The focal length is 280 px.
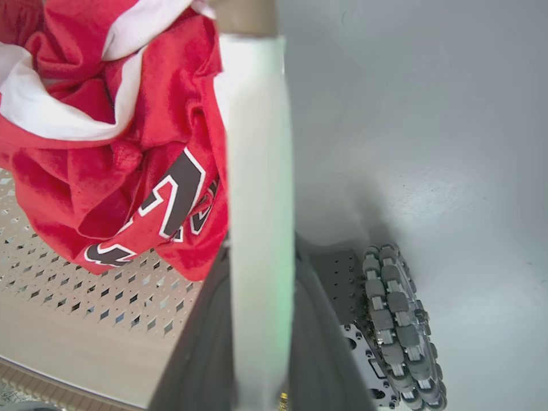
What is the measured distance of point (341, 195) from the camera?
417 millimetres

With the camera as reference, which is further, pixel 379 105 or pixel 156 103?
pixel 379 105

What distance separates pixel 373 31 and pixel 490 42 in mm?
129

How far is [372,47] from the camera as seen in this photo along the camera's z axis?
33.9 centimetres

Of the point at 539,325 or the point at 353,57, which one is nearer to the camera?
the point at 353,57

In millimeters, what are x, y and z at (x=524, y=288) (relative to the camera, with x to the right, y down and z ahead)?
(360, 120, 416)

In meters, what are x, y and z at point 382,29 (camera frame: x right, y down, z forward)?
(0.127, -0.206, 0.332)

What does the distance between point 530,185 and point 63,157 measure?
0.497 metres

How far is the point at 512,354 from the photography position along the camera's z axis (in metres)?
0.469

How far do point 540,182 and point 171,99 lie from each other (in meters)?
0.442

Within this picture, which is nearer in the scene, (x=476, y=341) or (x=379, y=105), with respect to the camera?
(x=379, y=105)

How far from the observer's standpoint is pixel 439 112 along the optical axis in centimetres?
35.3

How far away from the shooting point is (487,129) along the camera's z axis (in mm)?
352

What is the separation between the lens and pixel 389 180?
39.4 centimetres

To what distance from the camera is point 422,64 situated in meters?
0.337

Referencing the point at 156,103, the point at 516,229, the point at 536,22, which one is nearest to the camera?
the point at 156,103

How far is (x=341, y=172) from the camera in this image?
40.4 centimetres

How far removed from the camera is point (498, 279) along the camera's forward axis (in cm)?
42.0

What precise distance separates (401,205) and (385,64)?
0.186 m

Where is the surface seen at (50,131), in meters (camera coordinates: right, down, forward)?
(-0.134, -0.044, 0.157)

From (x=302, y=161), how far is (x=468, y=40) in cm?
23.4

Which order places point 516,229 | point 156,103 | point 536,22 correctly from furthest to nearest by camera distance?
point 516,229, point 536,22, point 156,103

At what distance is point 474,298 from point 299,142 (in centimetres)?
35.6
